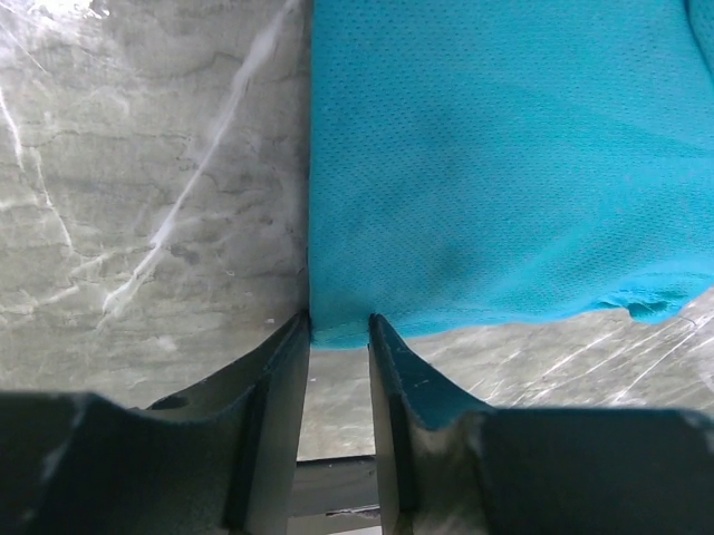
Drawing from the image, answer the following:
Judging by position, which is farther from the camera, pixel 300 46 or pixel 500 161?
pixel 500 161

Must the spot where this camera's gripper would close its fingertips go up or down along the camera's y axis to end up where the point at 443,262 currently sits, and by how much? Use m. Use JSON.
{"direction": "up", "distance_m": 0.020}

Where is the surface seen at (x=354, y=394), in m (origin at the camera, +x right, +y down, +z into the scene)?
(-0.001, 0.055, 0.195)

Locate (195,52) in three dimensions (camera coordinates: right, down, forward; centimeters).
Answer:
(-3.1, -4.2, 8.4)

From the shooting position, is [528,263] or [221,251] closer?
[221,251]

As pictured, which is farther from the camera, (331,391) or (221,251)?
(331,391)

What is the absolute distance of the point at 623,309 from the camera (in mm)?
196

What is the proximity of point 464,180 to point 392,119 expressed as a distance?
0.03 meters

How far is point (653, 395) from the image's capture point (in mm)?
290

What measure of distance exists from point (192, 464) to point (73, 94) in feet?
0.25

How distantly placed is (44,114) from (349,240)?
7.5 cm

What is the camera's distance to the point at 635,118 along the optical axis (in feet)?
0.38

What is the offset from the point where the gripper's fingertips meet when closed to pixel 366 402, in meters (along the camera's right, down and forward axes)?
(0.011, 0.044, 0.054)

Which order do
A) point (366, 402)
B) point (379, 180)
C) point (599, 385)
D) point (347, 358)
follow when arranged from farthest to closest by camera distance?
point (599, 385)
point (366, 402)
point (347, 358)
point (379, 180)

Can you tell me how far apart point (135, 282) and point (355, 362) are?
0.09m

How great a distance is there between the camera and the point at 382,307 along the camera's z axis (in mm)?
146

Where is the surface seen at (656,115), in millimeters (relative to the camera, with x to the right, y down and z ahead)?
(80, -41, 115)

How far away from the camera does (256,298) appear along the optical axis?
0.449ft

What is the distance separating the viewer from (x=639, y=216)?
136 mm

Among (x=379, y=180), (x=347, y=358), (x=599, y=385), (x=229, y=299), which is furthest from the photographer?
(x=599, y=385)

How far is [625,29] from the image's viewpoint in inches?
3.81

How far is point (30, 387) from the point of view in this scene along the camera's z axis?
143 millimetres

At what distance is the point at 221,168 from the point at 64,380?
99mm

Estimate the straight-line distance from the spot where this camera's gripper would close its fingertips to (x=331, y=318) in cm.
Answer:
0.6

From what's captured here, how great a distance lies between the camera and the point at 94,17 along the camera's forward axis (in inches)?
3.00

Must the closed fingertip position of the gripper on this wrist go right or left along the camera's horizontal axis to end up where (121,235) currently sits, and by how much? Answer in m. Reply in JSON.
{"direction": "left", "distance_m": 0.053}

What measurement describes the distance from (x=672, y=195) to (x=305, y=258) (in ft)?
0.37
